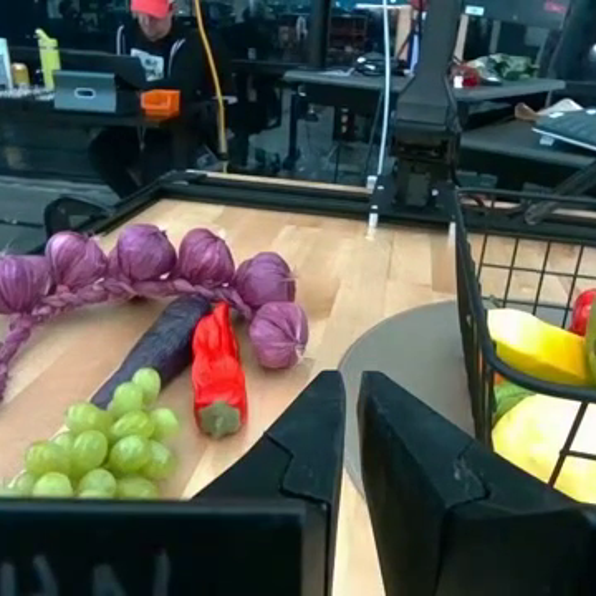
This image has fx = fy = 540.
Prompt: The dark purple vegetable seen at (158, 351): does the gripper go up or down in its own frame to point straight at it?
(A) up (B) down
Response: B

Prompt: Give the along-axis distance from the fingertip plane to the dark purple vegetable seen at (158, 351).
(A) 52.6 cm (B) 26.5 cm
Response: B

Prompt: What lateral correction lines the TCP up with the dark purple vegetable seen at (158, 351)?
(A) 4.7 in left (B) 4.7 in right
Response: A

